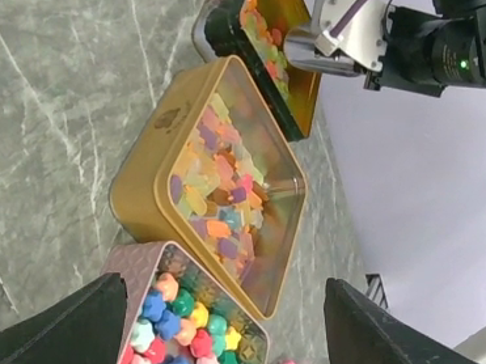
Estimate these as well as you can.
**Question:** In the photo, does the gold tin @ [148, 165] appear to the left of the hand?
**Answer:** yes

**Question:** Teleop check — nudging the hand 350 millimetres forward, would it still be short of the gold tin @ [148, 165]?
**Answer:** no

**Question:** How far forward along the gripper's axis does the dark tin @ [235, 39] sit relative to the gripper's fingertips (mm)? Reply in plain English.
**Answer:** The gripper's remaining advance to be level with the dark tin @ [235, 39] is 367 millimetres.

